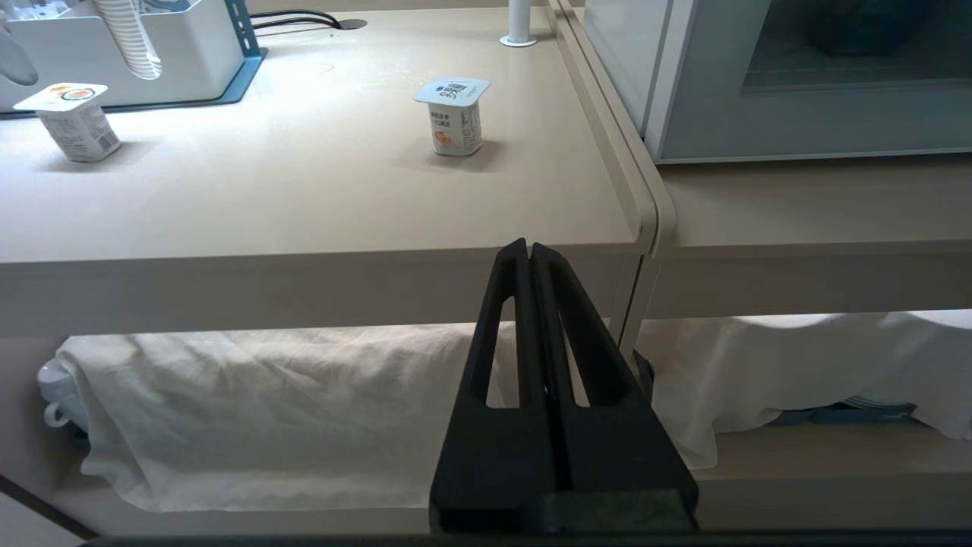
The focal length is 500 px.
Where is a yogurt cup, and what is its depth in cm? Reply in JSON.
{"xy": [450, 96], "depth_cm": 47.5}
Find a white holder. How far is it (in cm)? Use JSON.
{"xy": [69, 46], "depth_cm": 55.8}
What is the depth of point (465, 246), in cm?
40.8
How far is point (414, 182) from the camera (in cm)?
47.8
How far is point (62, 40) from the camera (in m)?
0.553
